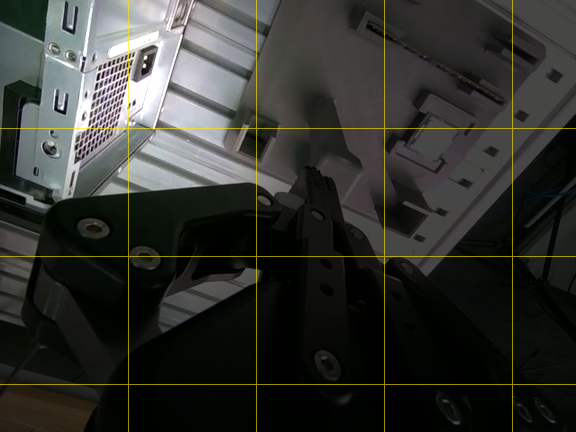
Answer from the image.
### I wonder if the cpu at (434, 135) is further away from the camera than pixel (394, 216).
no

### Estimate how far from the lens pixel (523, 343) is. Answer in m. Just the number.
1.787

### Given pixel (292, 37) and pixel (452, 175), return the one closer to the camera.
pixel (292, 37)

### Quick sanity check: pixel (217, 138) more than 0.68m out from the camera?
no

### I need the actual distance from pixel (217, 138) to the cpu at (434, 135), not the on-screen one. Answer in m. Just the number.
0.205

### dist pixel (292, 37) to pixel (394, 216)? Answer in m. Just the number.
0.203

